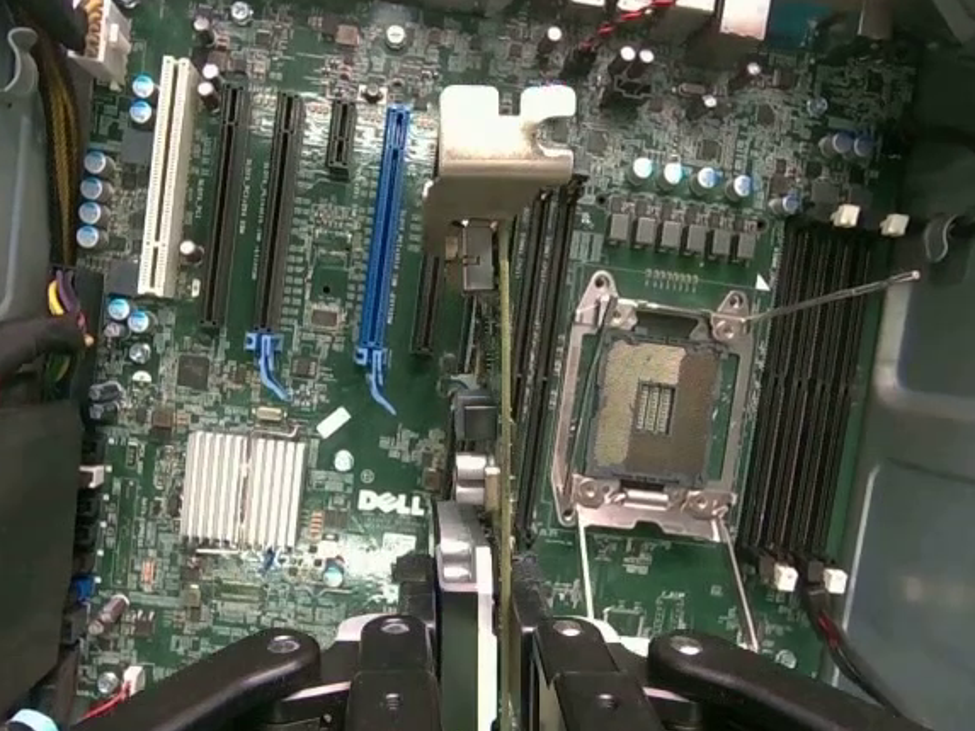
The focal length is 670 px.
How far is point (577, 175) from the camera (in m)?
0.245
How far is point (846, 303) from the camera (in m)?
0.272
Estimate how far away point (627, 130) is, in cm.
26.3
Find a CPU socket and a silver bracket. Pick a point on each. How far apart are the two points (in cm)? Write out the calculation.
CPU socket: pixel (647, 424), depth ≈ 27.1 cm
Silver bracket: pixel (19, 87), depth ≈ 20.3 cm
Gap across the image ≈ 24.0 cm
Depth gap = 27.1 − 20.3 = 6.8 cm
Straight-line distance = √(gap across the image² + depth gap²) = √(24.0² + 6.8²) = 24.9 cm
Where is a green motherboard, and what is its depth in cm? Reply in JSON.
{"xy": [319, 48], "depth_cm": 25.3}
